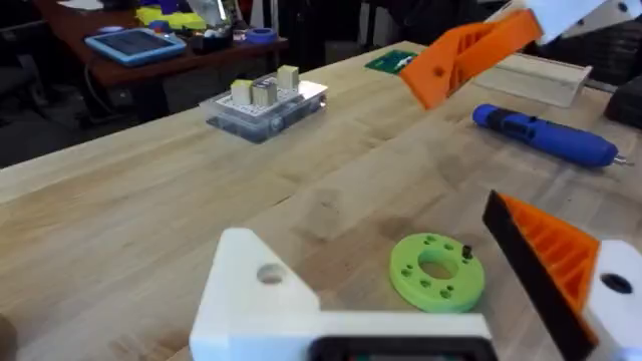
From the image, the width of the blue screwdriver is estimated at 4.6cm.
Judging by eye, the blue screwdriver is 54.1cm from the camera.
